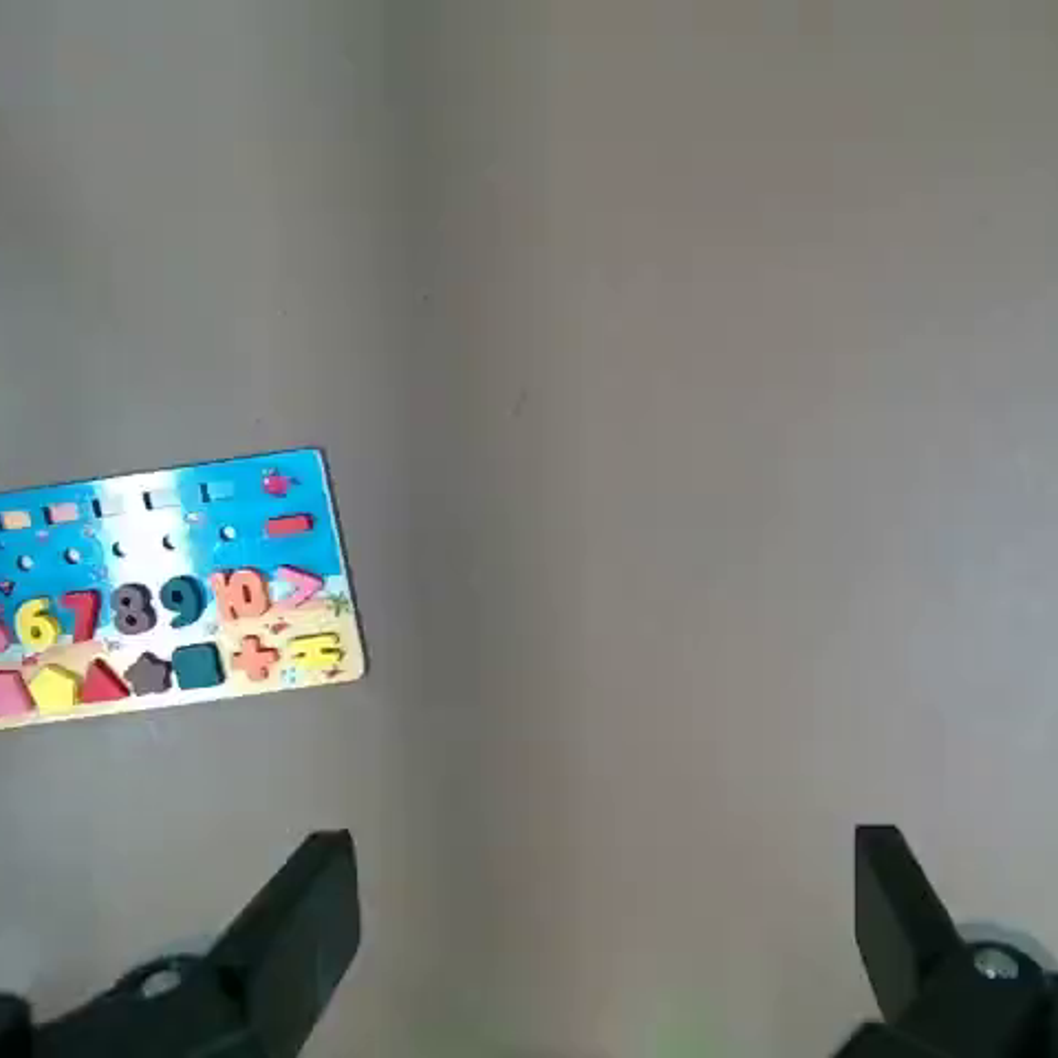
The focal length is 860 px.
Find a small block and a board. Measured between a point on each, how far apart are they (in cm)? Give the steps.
Small block: pixel (199, 662), depth: about 64.5 cm
Board: pixel (124, 594), depth: about 63.6 cm
Difference in the image plane: about 7.4 cm
Depth difference = 64.5 - 63.6 = 0.9 cm
Total distance = sqrt(difference in the image plane^2 + depth difference^2) = sqrt(7.4^2 + 0.9^2) = 7.5 cm
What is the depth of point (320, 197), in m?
0.60
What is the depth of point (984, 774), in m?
0.67
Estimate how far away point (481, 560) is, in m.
0.64
